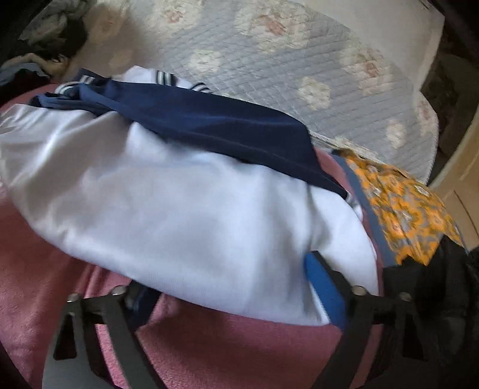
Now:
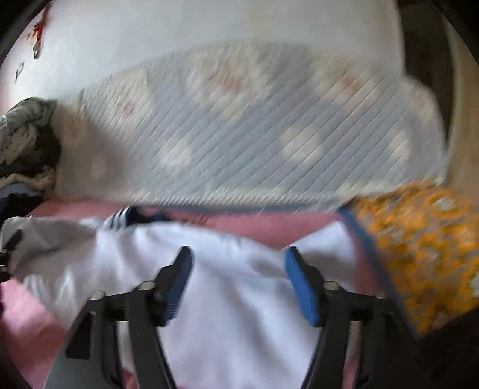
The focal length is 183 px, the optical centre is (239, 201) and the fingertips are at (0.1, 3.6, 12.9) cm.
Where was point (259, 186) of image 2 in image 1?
[270, 106]
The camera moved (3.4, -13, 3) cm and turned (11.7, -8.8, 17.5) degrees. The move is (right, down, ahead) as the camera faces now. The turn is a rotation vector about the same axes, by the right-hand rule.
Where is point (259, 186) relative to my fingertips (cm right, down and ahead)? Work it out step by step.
Same point in image 1: (270, 106)
Lens distortion: too large to triangulate
Estimated depth ≈ 38.5 cm
Right of the camera ≈ 4.1 cm
Down from the camera ≈ -3.0 cm
Offset = (right, down, depth) − fingertips = (4.1, -3.0, 38.5) − (0.1, 3.6, 12.9) = (4.0, -6.6, 25.6) cm
Between the fingers? no
